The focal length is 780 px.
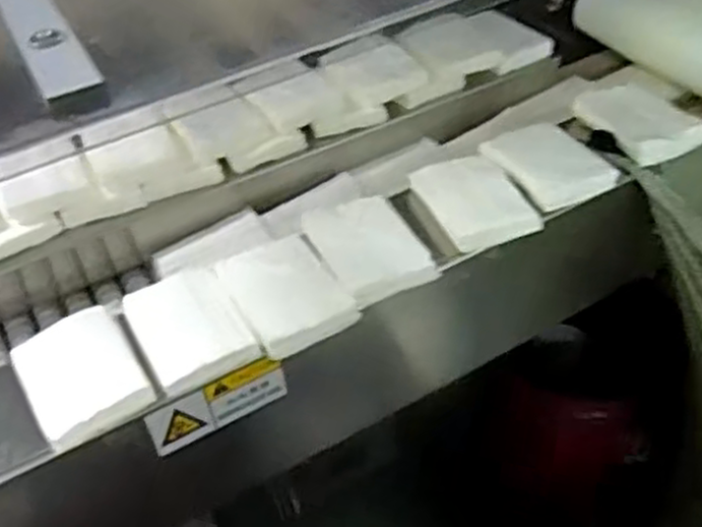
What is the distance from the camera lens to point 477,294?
63.50 inches

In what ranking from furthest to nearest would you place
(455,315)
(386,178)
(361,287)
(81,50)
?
(455,315) → (386,178) → (361,287) → (81,50)

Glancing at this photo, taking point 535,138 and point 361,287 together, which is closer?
point 361,287

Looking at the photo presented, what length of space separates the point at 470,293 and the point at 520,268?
11.4cm

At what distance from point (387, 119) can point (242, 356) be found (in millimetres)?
316

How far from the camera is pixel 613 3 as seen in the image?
88.4 cm

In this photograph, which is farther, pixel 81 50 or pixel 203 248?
pixel 203 248

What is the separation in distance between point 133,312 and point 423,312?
3.627 feet

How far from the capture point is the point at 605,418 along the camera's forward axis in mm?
1274

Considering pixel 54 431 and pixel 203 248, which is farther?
pixel 203 248

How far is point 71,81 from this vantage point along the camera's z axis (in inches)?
15.61

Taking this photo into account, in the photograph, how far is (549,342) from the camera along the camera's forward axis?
1.315 meters

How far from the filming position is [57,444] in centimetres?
50.0

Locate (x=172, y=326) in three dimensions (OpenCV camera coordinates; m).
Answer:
(-0.129, 0.045, 0.561)

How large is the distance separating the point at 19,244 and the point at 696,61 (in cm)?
71.4

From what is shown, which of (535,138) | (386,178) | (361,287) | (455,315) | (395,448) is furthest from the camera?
(455,315)

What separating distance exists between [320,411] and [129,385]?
0.903 metres

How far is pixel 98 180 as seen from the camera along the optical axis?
68.1cm

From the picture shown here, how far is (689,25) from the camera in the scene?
86.6 cm

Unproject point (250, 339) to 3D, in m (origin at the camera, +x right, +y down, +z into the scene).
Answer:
(-0.071, 0.053, 0.549)

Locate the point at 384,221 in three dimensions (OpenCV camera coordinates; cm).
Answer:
(2.7, -3.4, 62.8)

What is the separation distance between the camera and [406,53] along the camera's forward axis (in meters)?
0.784

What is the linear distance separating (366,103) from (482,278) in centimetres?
90.4
